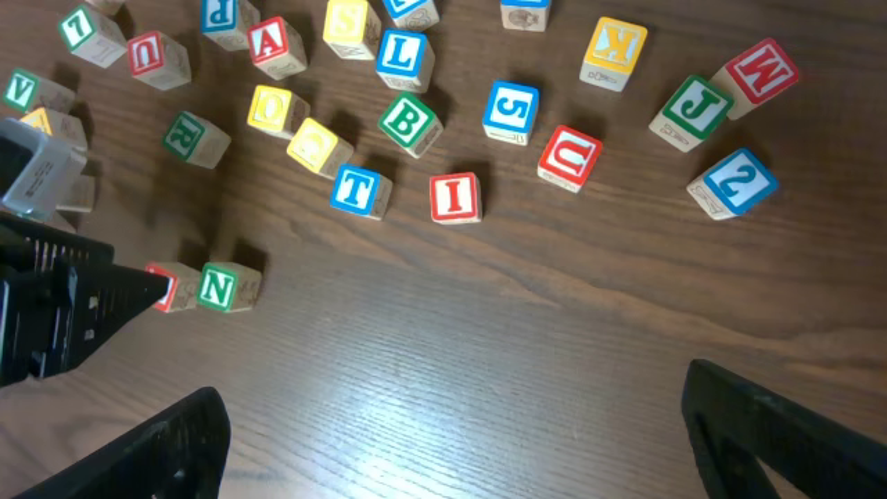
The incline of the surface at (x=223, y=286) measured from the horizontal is 2°.
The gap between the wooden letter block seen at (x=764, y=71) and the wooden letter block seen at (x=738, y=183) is 0.02 m.
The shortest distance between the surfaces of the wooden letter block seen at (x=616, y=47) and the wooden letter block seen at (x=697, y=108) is 0.03 m.
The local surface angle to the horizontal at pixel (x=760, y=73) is 1°.
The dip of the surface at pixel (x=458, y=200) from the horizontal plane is 1°.
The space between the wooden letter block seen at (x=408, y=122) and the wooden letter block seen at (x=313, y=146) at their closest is 0.03 m.
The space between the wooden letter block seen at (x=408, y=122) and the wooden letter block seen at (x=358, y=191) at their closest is 0.02 m.
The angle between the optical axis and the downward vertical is 11°.
